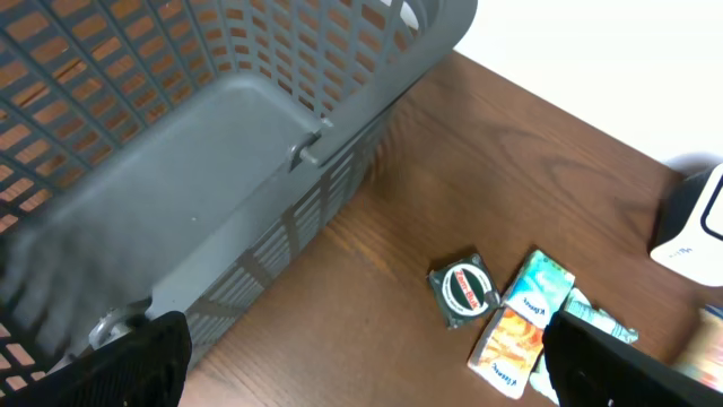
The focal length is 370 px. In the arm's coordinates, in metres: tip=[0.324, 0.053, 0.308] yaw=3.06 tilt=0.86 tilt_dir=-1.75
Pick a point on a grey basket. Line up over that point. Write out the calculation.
Grey basket: at (227, 148)
Where the gripper would land: (328, 353)
Offset right in the image ~ -0.132 m
Offset up in the image ~ 0.225 m
Image right, in the arm's axes = (cos(yaw), sin(yaw)) = (cos(3.06), sin(3.06)) = (-0.997, 0.082)
Image up, in the arm's axes = (-sin(yaw), cos(yaw)) = (-0.082, -0.997)
Move = offset right * image right + offset up * image up = -0.132 * (-0.997, 0.082) + 0.225 * (-0.082, -0.997) = (0.113, -0.235) m
Target = tip + move = (0.324, 0.053) + (0.113, -0.235) = (0.437, -0.182) m
Length of the move = sqrt(0.113**2 + (-0.235)**2) = 0.261 m
Lined up before moving (within 0.02 m)? 0.261 >= 0.02, so no
